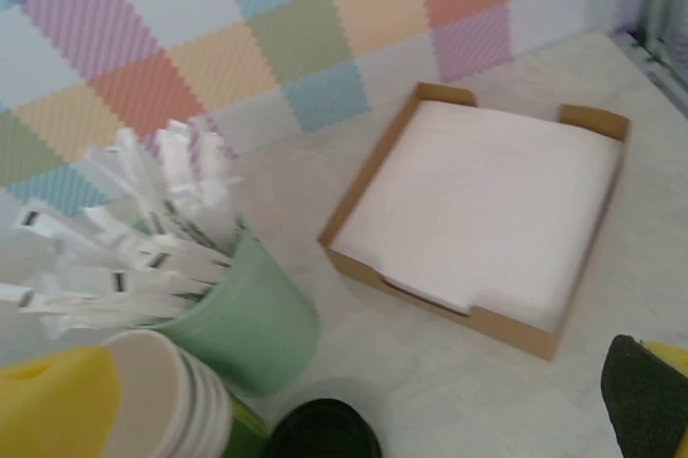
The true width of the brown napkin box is 21 cm.
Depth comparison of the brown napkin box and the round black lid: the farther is the brown napkin box.
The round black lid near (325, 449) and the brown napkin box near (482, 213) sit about 22 cm from each other.
